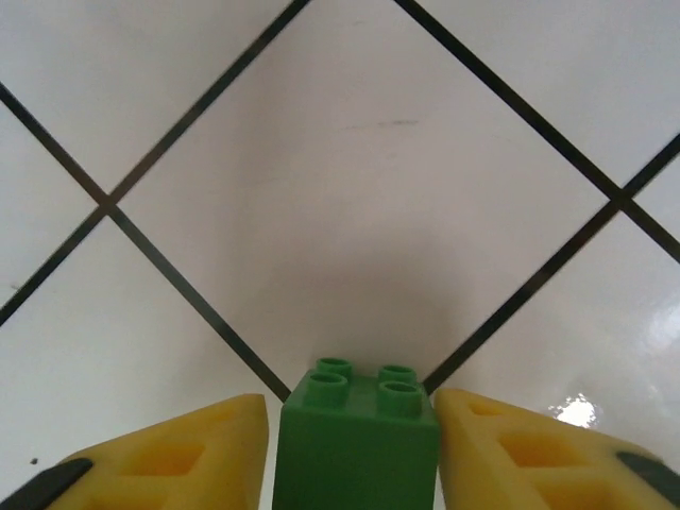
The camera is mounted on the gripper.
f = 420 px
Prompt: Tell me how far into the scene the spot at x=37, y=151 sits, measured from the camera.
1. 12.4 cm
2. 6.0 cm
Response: 1.

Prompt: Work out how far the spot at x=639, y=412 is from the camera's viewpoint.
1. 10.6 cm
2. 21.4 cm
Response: 1.

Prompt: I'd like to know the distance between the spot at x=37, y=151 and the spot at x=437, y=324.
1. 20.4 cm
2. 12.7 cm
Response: 2.

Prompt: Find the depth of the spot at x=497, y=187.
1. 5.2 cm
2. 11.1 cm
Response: 2.

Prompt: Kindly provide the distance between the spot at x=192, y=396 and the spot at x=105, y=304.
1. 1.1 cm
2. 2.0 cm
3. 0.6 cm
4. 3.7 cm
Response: 4.

